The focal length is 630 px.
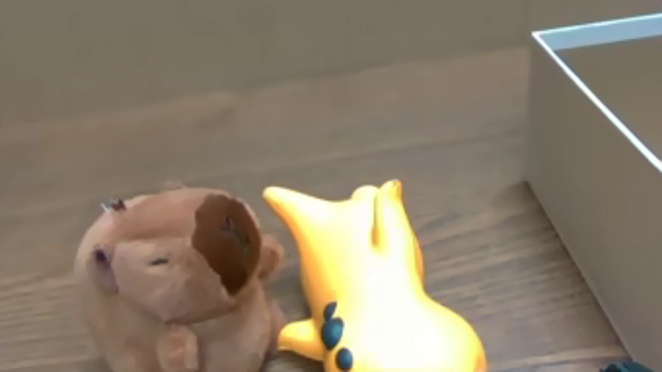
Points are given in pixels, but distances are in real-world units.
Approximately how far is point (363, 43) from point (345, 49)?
1.7cm

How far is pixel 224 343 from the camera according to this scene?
0.27 metres

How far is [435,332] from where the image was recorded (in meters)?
0.25

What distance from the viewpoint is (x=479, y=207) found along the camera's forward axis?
0.41 m

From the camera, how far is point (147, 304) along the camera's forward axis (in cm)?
24.9

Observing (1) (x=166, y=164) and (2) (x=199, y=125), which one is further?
(2) (x=199, y=125)

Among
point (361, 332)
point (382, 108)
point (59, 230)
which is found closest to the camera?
point (361, 332)

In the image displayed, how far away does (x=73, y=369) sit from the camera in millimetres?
330

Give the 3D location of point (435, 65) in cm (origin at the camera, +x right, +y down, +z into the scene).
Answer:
(9.7, -11.4, 59.8)

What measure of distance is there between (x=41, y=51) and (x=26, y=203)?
17.1 centimetres

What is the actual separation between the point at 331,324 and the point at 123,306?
86mm

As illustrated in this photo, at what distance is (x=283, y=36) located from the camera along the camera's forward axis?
0.59m

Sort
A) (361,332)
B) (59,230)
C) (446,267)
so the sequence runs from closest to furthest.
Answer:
(361,332) < (446,267) < (59,230)

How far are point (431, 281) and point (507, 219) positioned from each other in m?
0.07

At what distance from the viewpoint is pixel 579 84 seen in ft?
1.00

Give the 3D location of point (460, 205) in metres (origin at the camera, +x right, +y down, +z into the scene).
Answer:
(0.082, 0.012, 0.409)

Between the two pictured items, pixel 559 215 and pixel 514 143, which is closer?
pixel 559 215

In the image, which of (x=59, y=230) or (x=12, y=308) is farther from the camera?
(x=59, y=230)

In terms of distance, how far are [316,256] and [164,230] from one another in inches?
3.02

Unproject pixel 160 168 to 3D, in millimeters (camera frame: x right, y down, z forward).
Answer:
(-136, -14, 499)

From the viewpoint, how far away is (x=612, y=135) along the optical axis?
278 mm

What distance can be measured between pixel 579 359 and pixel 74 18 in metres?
0.49

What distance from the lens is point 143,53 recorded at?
1.906 feet
